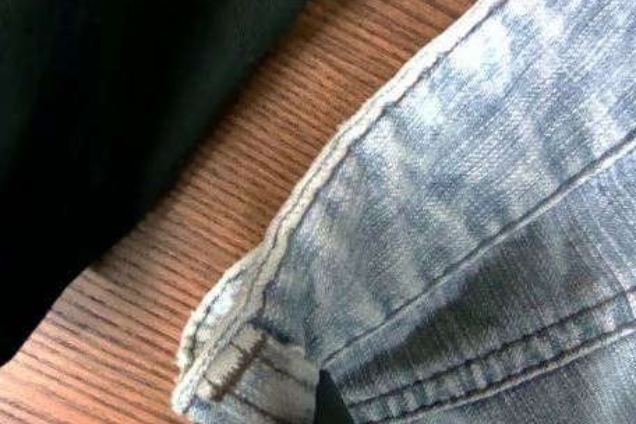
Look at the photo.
For a straight-on approach to the black garment at (32, 92), shift the end effector 2.8 centimetres left and 6.4 centimetres up.
The approach depth from the fingertips to the denim at (484, 267) is about 1.4 centimetres.
The arm's lateral step to align the jaws with the denim at (484, 267) is 4.5 centimetres right.
